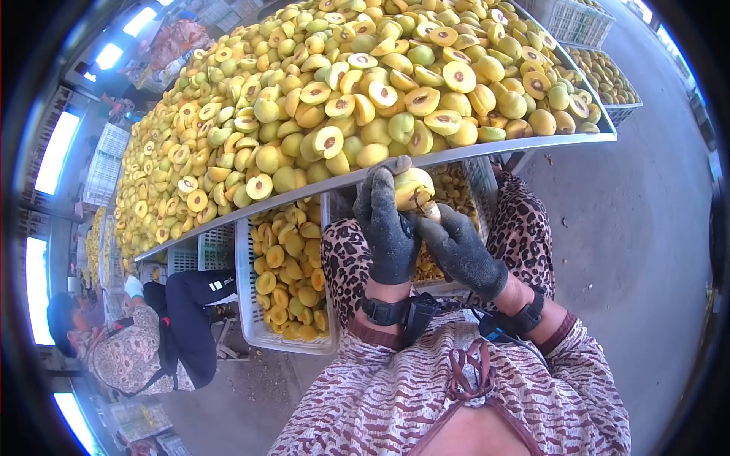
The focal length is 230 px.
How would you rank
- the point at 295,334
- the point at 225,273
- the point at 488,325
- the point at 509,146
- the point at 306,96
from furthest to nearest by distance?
the point at 225,273 → the point at 295,334 → the point at 306,96 → the point at 509,146 → the point at 488,325

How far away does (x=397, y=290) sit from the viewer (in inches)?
11.70

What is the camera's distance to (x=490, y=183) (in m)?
0.54

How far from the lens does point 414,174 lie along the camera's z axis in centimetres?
27.1

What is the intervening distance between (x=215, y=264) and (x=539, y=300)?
1.09 metres

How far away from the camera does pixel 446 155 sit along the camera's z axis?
39.8cm

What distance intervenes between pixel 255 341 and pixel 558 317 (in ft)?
2.64

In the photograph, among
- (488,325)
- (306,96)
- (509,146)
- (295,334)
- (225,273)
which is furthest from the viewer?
(225,273)

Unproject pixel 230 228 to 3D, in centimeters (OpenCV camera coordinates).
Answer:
(-67.3, -3.4, 95.7)

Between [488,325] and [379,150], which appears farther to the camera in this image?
[379,150]

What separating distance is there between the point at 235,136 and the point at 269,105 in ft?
0.41

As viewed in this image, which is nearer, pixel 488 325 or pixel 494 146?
pixel 488 325

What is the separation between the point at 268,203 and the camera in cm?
48.3

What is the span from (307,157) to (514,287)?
0.43 m

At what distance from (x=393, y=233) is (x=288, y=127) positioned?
14.66 inches

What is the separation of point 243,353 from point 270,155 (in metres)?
0.99

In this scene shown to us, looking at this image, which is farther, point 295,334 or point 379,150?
point 295,334

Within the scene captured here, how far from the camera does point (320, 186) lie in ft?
1.51

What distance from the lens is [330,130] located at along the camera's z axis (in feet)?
1.30

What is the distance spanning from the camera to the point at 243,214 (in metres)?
0.50

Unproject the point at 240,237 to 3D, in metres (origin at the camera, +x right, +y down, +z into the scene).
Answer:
(-0.452, 0.008, 0.709)

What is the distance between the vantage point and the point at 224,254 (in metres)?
0.94

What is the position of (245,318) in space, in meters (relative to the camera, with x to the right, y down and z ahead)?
(-0.430, 0.280, 0.668)
